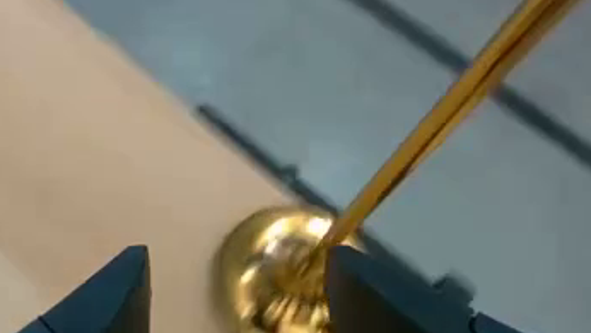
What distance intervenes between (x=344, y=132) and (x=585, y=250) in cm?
65.2

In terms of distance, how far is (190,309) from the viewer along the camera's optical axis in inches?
8.71

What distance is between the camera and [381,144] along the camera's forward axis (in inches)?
59.39

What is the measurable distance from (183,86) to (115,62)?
3.994 feet

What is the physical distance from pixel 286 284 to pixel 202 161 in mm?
68

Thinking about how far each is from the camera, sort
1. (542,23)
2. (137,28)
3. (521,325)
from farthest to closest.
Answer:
1. (137,28)
2. (521,325)
3. (542,23)

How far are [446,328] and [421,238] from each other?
1370mm

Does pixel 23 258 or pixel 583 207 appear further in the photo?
pixel 583 207

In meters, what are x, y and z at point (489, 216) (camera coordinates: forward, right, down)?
(1.481, 0.471, 0.124)

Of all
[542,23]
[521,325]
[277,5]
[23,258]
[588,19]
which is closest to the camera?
[542,23]

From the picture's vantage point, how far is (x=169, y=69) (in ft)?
4.800

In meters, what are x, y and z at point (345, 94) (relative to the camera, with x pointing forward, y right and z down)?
(1.554, 0.127, -0.193)

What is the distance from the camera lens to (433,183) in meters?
1.488

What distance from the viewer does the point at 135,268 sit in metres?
0.089

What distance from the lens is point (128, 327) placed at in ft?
0.256

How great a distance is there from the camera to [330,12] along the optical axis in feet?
5.486

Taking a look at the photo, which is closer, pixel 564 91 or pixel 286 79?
pixel 286 79

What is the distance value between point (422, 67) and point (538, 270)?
2.011 ft

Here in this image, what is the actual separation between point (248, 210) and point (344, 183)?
1.193 m

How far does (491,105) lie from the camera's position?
1.646 meters

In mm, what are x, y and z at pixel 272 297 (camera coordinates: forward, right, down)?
(221, -10, 52)

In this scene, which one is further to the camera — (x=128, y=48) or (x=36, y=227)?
(x=128, y=48)

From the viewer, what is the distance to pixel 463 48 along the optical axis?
67.64 inches
